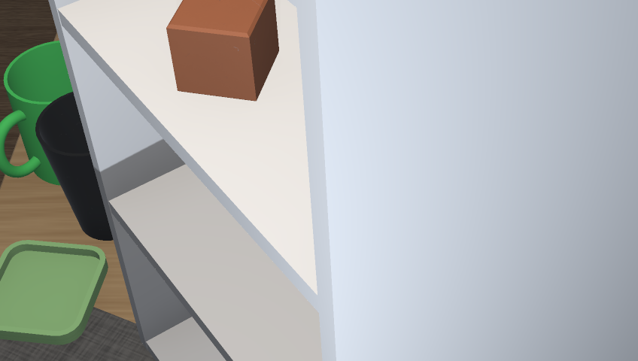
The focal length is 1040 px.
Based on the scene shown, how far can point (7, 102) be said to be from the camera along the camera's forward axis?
2312mm

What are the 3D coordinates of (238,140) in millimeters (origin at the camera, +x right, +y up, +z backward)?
(-38, 19, -486)

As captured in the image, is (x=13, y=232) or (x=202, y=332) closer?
(x=202, y=332)

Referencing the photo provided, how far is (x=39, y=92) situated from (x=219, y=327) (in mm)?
424

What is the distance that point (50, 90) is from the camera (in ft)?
3.096

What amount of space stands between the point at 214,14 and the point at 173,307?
13.34 inches

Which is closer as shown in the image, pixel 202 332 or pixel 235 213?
pixel 235 213

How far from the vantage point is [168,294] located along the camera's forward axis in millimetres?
763

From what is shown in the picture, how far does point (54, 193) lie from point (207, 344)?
231mm

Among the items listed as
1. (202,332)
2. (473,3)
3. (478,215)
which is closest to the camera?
(473,3)

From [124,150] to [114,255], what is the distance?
0.221 m

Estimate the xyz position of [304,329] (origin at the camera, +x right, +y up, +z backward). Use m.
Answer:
(-0.008, -0.084, -0.593)

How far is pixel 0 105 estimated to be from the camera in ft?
7.565

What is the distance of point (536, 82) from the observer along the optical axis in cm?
39.9

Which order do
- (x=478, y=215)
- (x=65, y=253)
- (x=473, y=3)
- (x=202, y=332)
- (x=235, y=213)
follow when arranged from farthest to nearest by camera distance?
(x=65, y=253) → (x=202, y=332) → (x=235, y=213) → (x=478, y=215) → (x=473, y=3)

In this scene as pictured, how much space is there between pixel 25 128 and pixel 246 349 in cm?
39.2

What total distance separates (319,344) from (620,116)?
0.221m

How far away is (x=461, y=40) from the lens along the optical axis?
358 millimetres

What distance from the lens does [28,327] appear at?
0.804m

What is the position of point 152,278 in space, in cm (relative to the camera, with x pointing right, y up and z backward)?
(-11.9, -7.0, -74.3)

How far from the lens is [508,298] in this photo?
19.30 inches

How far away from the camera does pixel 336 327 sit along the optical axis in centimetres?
41.6
